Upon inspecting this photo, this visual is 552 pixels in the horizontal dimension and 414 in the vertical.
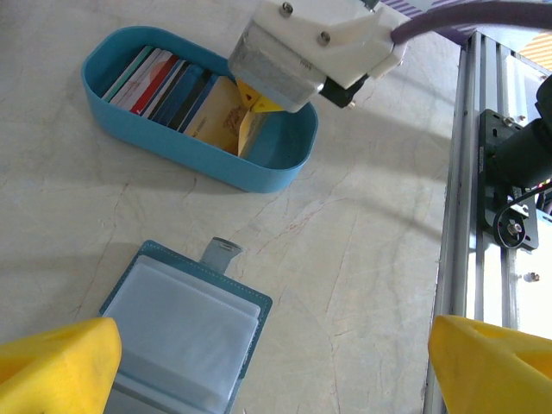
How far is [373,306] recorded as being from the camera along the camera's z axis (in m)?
0.281

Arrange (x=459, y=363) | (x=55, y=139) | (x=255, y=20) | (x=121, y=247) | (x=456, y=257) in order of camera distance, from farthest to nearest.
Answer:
(x=456, y=257), (x=55, y=139), (x=121, y=247), (x=255, y=20), (x=459, y=363)

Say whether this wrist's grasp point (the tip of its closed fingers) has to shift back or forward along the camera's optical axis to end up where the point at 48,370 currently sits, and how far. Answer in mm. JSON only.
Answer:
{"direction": "back", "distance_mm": 27}

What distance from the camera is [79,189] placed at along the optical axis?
0.254 meters

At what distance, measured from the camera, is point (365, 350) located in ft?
0.857

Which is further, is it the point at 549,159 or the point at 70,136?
the point at 549,159

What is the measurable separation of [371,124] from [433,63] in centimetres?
19.9

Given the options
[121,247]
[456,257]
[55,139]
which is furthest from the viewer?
[456,257]

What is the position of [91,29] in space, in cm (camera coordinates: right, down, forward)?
(-17.7, -17.6, 33.0)

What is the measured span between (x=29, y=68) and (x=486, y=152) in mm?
491

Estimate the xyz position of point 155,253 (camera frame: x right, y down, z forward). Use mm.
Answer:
(-83, 32, 243)

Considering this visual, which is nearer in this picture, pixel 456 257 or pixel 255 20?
pixel 255 20

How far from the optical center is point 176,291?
9.16 inches

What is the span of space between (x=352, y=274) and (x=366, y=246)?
0.033m

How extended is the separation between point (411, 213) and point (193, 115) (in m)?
0.231

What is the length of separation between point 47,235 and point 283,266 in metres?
0.173

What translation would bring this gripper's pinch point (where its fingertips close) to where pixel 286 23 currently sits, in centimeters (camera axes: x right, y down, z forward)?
(0.6, -11.1, 4.6)

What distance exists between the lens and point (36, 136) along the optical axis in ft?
0.863

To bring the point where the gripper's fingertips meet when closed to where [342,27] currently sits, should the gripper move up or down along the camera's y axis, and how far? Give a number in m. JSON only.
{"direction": "up", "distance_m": 0.114}

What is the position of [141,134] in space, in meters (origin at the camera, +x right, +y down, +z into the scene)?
(-0.100, -0.057, 0.260)

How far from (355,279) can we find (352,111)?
199 mm

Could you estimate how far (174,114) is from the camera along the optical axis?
0.910ft

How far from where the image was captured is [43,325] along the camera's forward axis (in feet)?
0.682

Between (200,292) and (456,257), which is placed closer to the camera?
(200,292)

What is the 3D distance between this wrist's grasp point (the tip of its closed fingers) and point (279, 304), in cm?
17.0

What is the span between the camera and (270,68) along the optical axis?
147 mm

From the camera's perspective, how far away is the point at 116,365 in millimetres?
93
